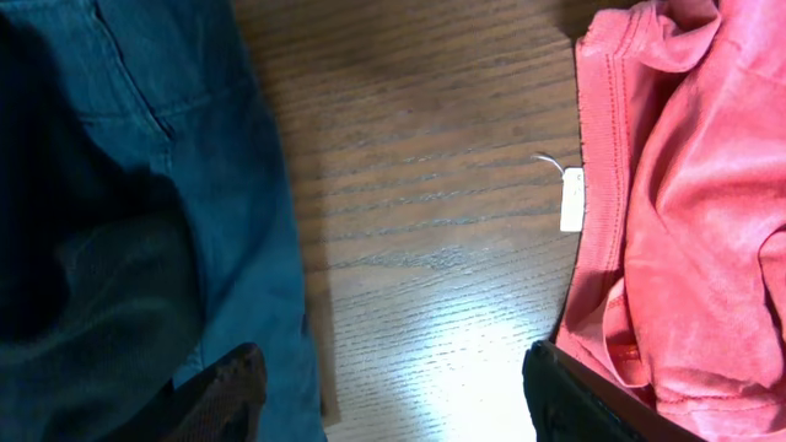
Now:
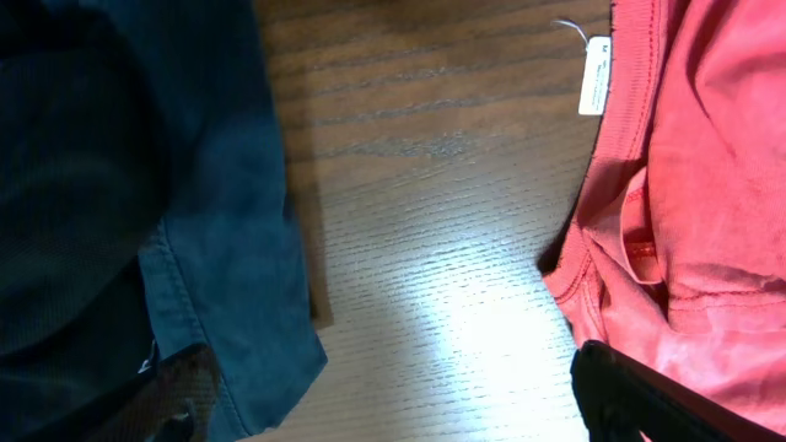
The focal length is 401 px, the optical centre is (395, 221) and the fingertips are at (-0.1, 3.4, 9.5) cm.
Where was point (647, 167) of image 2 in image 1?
[624, 278]
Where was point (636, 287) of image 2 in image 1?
[625, 389]
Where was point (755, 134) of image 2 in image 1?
[714, 252]
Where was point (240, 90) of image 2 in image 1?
[271, 232]
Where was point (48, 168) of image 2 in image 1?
[117, 309]
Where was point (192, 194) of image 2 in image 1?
[225, 320]
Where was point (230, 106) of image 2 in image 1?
[262, 245]
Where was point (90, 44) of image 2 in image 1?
[155, 202]
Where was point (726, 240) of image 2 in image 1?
[702, 346]
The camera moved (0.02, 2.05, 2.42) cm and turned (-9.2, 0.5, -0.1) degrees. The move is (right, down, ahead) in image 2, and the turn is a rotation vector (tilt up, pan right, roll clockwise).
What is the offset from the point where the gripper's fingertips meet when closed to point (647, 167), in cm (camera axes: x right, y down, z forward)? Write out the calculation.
In image 1: (624, 278)
Lens distortion: small
With the camera's turn undone = (624, 278) rotated by (9.2, -0.5, 0.1) degrees = (617, 214)
Disparity in y = 214 - 167 = 47 px
Pixels from centre = 214 - 221 = -7 px
Depth = (focal length × move down - pixels from centre × move ahead) / disparity = (401 × 2.05 - (-7) × 2.42) / 47 = (822.05 - (-16.94)) / 47 = 838.99 / 47 = 17.9 cm
Right of the camera ≈ 11.4 cm
Down from the camera ≈ -2.4 cm
Offset = (right, down, depth) - fingertips = (11.4, -2.4, 17.9) - (-0.1, 3.4, 9.5) = (11.5, -5.8, 8.4) cm
If I closed now, would that point be between the fingertips? no
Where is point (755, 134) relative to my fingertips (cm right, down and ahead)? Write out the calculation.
In image 1: (714, 252)
Lens distortion: small
With the camera's turn undone = (714, 252) rotated by (9.2, -0.5, 0.1) degrees = (708, 188)
Disparity in y = 188 - 134 = 54 px
Pixels from centre = 188 - 221 = -33 px
Depth = (focal length × move down - pixels from centre × move ahead) / disparity = (401 × 2.05 - (-33) × 2.42) / 54 = (822.05 - (-79.86)) / 54 = 901.91 / 54 = 16.7 cm
Right of the camera ≈ 15.2 cm
Down from the camera ≈ -3.7 cm
Offset = (right, down, depth) - fingertips = (15.2, -3.7, 16.7) - (-0.1, 3.4, 9.5) = (15.3, -7.1, 7.2) cm
If I closed now, would that point be between the fingertips? no
